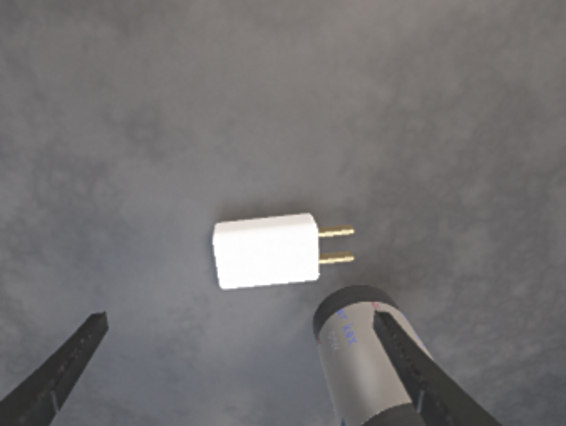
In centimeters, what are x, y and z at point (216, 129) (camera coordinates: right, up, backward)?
(-2.7, 3.3, -15.9)

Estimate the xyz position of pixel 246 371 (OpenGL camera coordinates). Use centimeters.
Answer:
(-1.9, -8.5, -20.2)

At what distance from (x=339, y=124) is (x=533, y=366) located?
0.561ft

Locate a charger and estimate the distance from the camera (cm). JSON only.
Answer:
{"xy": [272, 250], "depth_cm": 16.0}

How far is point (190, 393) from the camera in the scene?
203 mm

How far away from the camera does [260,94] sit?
0.514 feet

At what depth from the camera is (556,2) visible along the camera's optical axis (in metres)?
0.158

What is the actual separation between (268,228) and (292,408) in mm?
118

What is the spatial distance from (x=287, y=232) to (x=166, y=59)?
0.080 meters

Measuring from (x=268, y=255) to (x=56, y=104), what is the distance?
10.3 centimetres

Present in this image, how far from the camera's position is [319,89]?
0.159 meters

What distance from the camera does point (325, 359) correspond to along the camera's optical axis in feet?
0.538

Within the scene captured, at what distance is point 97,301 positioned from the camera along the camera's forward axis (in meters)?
0.179

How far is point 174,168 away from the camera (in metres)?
0.162

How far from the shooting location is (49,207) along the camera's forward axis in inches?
6.37
